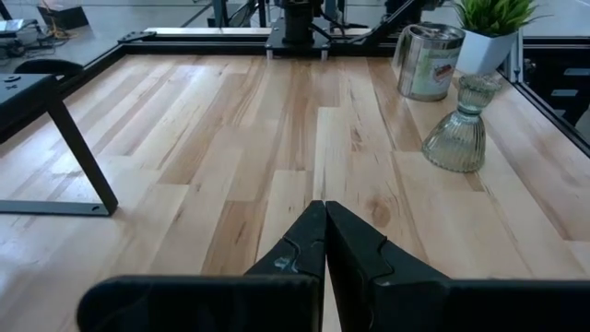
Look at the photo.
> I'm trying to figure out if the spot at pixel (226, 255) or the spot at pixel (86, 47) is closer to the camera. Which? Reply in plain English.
Weighing the spot at pixel (226, 255) against the spot at pixel (86, 47) for camera distance, the nearer is the spot at pixel (226, 255).
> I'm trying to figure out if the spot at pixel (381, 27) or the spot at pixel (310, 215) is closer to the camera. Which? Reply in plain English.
Weighing the spot at pixel (381, 27) against the spot at pixel (310, 215) for camera distance, the nearer is the spot at pixel (310, 215).
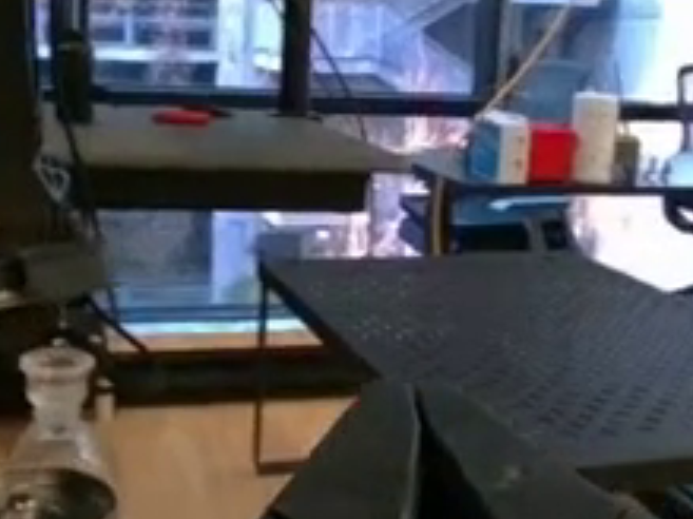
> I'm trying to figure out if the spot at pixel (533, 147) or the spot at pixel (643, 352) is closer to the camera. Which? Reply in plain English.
Weighing the spot at pixel (533, 147) against the spot at pixel (643, 352) for camera distance, the nearer is the spot at pixel (643, 352).
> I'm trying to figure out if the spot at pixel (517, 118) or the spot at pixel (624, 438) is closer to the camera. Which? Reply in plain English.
Weighing the spot at pixel (517, 118) against the spot at pixel (624, 438) for camera distance, the nearer is the spot at pixel (624, 438).
